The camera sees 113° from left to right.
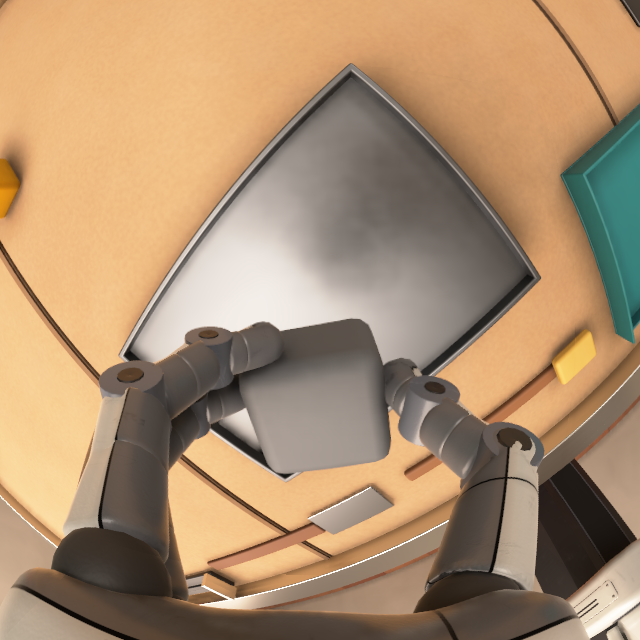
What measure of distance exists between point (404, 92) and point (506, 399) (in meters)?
0.33

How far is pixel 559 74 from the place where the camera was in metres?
0.20

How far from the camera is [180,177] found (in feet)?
0.79

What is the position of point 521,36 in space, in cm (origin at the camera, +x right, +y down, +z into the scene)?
(19.8, -27.8, 18.7)

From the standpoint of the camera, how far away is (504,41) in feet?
0.63

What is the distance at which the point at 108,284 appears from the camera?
0.27m

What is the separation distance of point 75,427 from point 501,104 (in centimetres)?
60.5

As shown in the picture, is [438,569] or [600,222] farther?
[600,222]

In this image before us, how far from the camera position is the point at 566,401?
12.62 inches

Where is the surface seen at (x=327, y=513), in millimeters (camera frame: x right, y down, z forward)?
(9, 245, 362)

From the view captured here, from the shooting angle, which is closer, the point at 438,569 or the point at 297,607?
the point at 438,569

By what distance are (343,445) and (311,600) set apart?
2.67 meters

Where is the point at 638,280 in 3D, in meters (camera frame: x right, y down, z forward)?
(0.396, -0.049, 0.264)

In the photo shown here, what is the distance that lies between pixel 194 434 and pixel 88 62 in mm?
363

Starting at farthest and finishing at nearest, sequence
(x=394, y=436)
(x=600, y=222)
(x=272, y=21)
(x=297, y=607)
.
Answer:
1. (x=297, y=607)
2. (x=394, y=436)
3. (x=600, y=222)
4. (x=272, y=21)

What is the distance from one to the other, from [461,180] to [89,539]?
0.25 metres

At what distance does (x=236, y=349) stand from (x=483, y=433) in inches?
3.14

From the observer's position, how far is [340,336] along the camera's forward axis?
0.13m

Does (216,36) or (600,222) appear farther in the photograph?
(600,222)

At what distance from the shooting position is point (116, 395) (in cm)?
6.3

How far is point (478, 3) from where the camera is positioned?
0.583 ft

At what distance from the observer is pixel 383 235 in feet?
0.76

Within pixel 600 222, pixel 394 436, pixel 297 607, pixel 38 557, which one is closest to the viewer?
pixel 600 222
